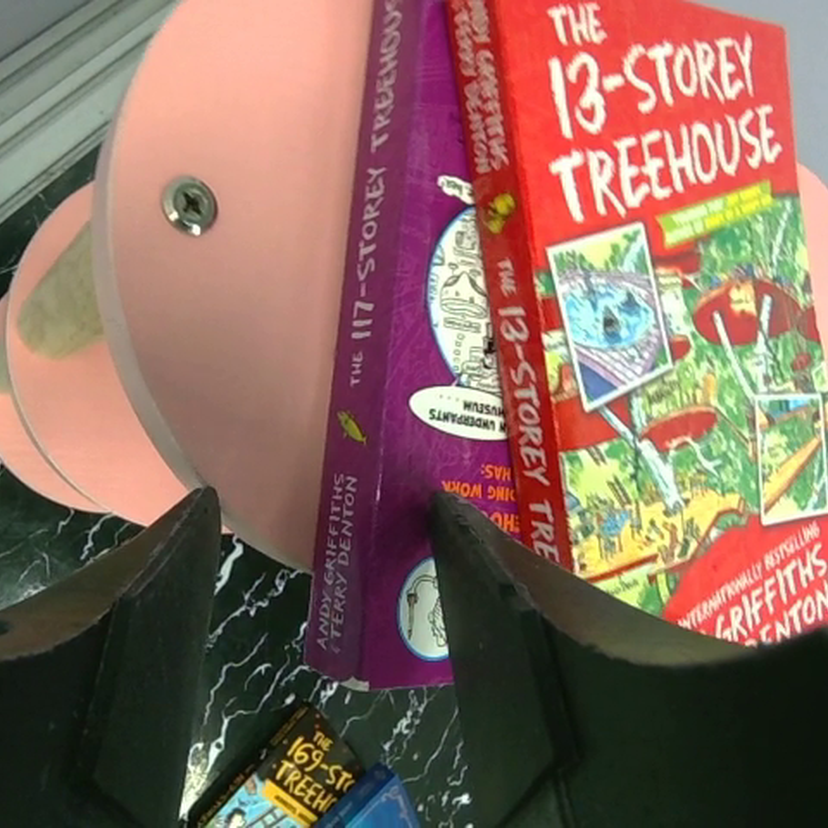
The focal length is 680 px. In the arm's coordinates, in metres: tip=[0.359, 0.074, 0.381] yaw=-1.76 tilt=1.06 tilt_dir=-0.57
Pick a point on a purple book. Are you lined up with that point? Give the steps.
Purple book: at (416, 430)
Going straight down, the gripper lands at: (332, 507)
Error right in the picture ≈ 0.014 m
Error up in the picture ≈ 0.018 m
Picture right, in the arm's axes = (cos(yaw), sin(yaw)) = (cos(-1.76), sin(-1.76)) = (-0.188, -0.982)
Picture up, in the arm's axes = (-sin(yaw), cos(yaw)) = (0.982, -0.188)
Move = error right × picture right + error up × picture up = 0.014 × (-0.188, -0.982) + 0.018 × (0.982, -0.188) = (0.015, -0.017) m
Target = tip + move = (0.359, 0.074) + (0.015, -0.017) = (0.374, 0.057) m
Length of the move = √(0.015² + (-0.017)²) = 0.023 m
Lined up (within 0.02 m)? 0.023 ≥ 0.02, so no
